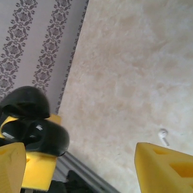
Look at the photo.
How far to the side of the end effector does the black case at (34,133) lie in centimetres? left 2.8 cm
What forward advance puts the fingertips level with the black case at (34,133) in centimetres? 2.1 cm
